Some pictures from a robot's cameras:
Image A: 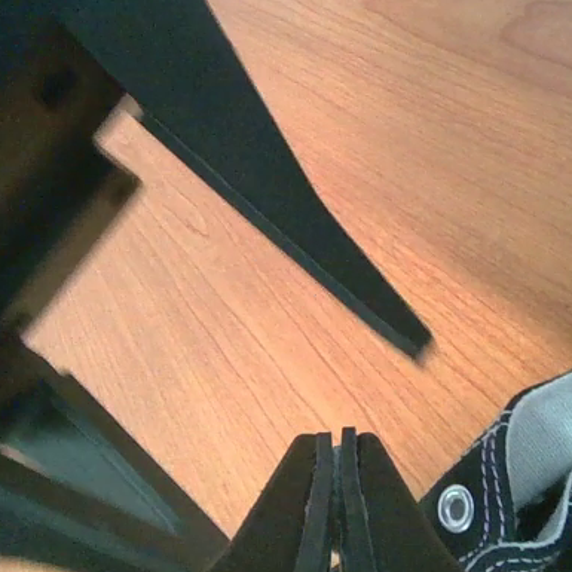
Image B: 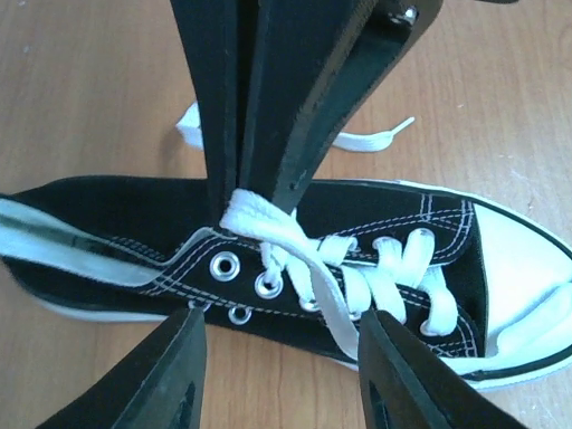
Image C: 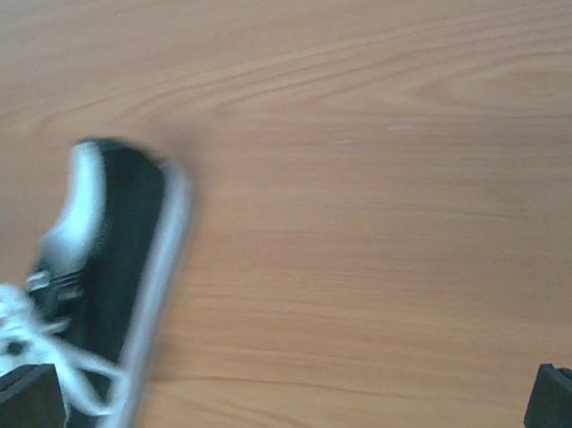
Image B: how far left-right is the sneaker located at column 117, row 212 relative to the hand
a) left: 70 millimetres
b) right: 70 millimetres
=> a)
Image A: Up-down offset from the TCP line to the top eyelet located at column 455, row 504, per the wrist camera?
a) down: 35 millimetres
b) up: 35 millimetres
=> a)
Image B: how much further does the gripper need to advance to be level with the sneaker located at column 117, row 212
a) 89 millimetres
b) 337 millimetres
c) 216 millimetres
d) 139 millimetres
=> a)
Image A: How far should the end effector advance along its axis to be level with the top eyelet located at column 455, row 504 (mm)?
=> 22 millimetres
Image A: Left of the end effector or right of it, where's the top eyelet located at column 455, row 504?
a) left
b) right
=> b)
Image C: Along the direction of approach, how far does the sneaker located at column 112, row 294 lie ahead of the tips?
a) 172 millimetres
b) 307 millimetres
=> a)
